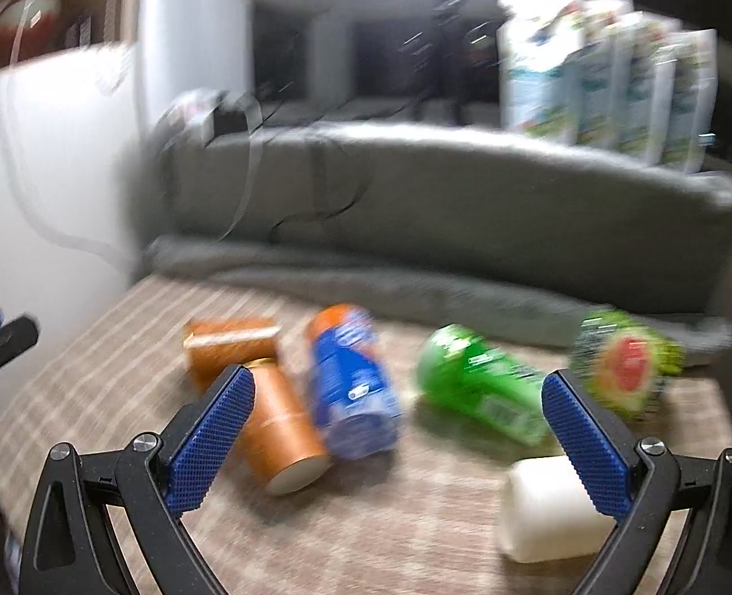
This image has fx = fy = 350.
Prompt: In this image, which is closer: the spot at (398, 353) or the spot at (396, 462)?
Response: The closer one is the spot at (396, 462).

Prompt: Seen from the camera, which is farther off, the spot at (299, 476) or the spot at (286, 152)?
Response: The spot at (286, 152), by depth.

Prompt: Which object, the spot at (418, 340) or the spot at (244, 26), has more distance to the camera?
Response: The spot at (244, 26), I'd say.

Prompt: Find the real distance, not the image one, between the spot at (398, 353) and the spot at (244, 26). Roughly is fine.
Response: I get 767 mm.

